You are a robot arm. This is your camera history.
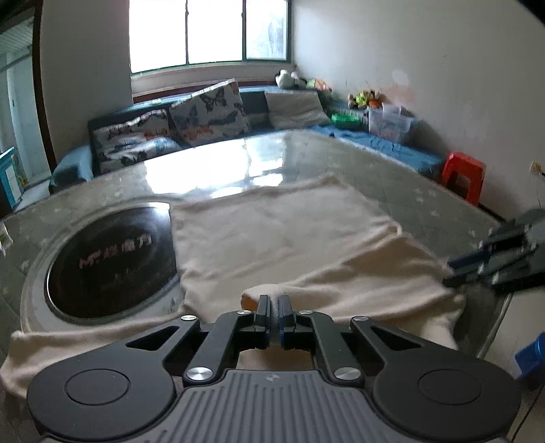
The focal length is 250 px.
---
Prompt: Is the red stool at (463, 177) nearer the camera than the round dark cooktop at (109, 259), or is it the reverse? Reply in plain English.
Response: The round dark cooktop is nearer.

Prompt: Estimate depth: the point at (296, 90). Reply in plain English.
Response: I'd say 220.2 cm.

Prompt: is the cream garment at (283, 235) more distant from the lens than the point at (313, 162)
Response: no

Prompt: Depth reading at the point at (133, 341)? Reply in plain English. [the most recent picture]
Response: About 7.5 cm.

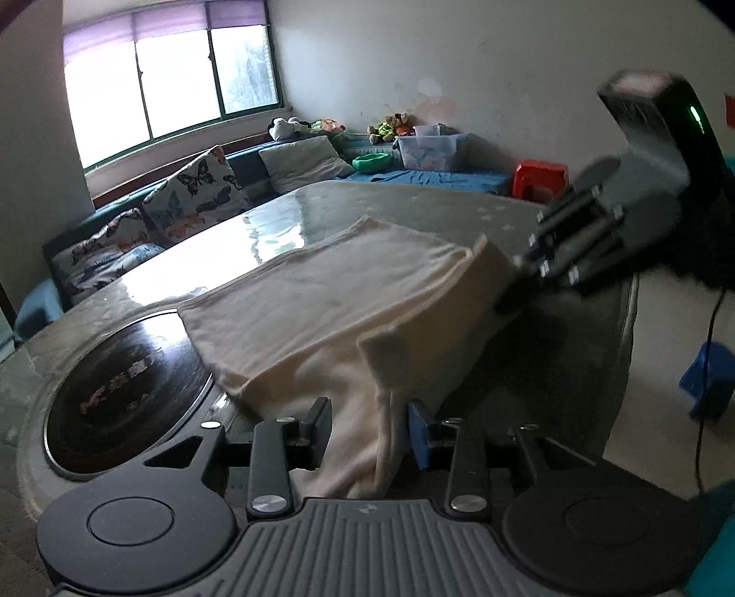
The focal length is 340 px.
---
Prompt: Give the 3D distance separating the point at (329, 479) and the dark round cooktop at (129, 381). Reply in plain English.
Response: approx 23.3 cm

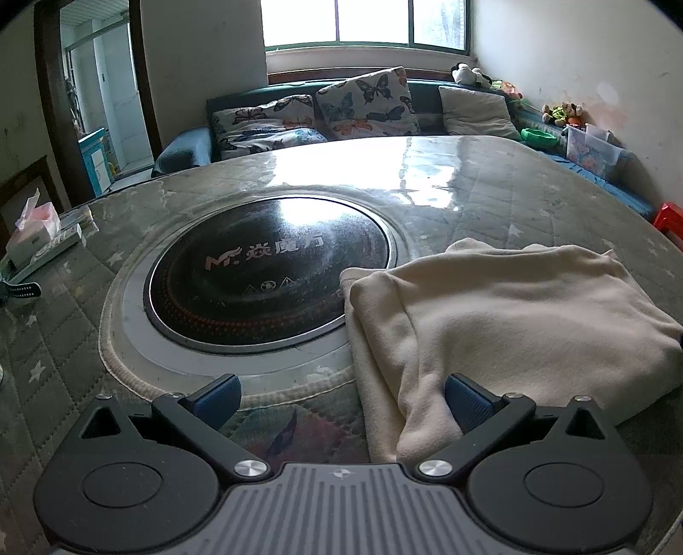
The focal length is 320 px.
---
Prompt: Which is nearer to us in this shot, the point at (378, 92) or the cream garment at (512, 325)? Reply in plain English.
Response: The closer one is the cream garment at (512, 325).

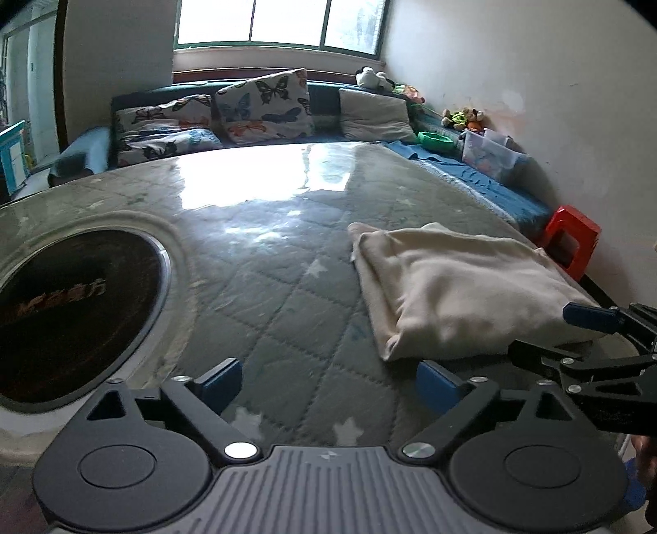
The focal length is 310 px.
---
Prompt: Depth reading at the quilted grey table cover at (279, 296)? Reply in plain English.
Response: 23.6 cm or so.

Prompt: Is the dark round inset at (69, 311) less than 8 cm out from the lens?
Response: no

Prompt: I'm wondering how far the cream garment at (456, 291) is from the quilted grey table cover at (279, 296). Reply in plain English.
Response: Roughly 14.2 cm.

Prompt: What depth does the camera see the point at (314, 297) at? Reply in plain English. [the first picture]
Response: Roughly 20.5 cm.

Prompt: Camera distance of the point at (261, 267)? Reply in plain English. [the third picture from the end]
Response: 37.8 cm.

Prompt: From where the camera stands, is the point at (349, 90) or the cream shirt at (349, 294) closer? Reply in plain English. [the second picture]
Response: Closer: the cream shirt at (349, 294)

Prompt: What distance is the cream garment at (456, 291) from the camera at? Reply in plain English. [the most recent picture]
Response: Approximately 23.5 cm.

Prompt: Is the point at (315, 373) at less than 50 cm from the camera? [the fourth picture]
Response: yes

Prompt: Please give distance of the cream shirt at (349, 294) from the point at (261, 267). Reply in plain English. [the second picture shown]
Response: Looks like 13.5 cm.

